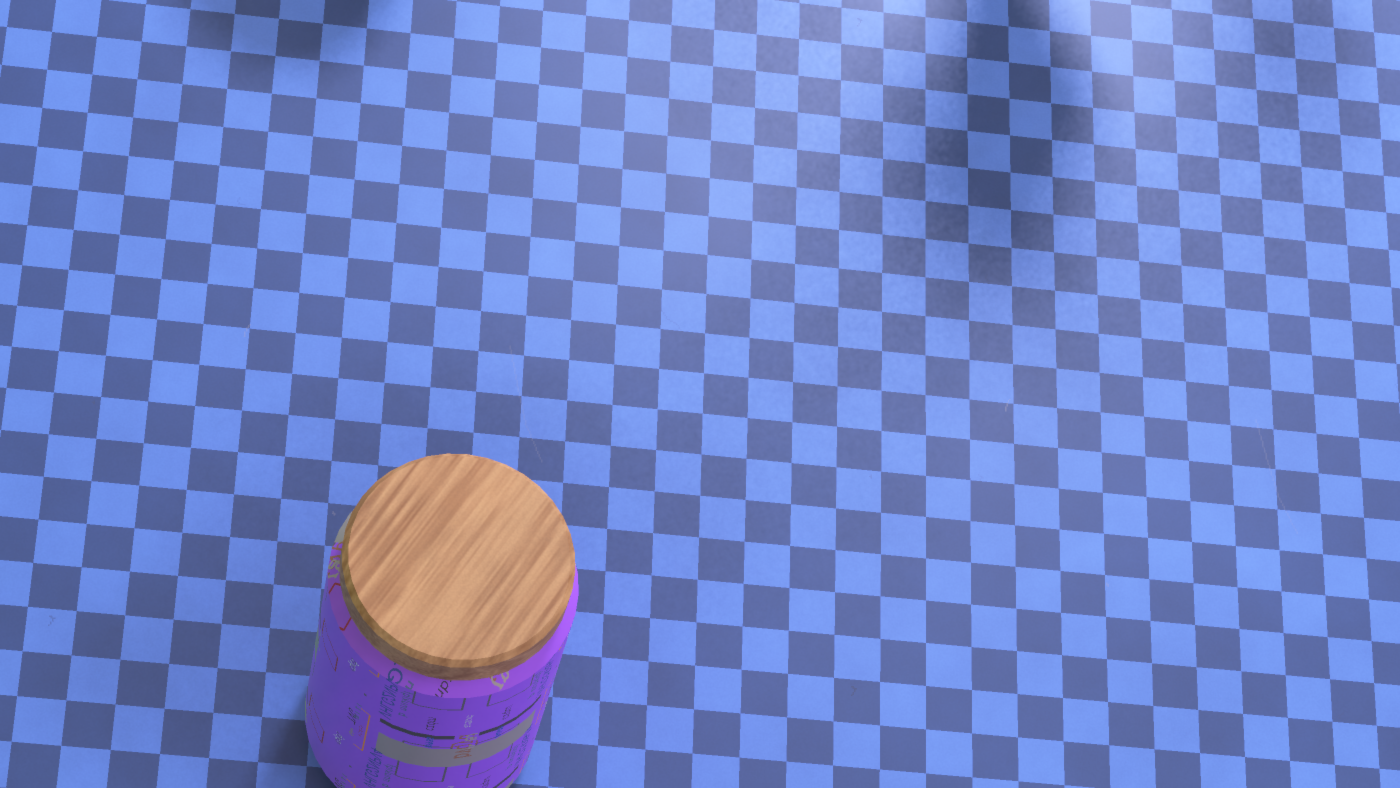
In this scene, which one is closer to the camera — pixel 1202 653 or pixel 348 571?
pixel 348 571

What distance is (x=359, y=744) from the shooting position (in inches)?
50.09

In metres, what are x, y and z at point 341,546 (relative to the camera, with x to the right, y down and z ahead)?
(-0.119, 0.051, 1.228)

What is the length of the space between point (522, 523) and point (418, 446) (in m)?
0.176

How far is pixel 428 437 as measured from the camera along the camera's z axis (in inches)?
54.87

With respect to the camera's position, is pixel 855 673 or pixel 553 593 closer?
pixel 553 593

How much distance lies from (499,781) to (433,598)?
4.92 inches

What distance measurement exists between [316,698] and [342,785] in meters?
0.041

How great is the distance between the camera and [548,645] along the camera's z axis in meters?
1.224

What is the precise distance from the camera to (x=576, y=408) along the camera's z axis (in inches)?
55.49

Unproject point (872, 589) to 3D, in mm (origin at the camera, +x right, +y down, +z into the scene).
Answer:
(65, 74, 1395)

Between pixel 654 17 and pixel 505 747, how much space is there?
1.167ft

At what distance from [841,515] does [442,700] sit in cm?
24.3

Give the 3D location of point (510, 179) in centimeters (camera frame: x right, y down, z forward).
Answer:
(-7.5, -8.4, 145.0)

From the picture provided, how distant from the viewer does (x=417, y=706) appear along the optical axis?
1.223 metres

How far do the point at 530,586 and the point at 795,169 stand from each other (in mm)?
315

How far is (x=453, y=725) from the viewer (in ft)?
4.053

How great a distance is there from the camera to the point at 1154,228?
4.882 feet

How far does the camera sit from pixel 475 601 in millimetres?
1209

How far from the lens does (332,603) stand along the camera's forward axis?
1.221m
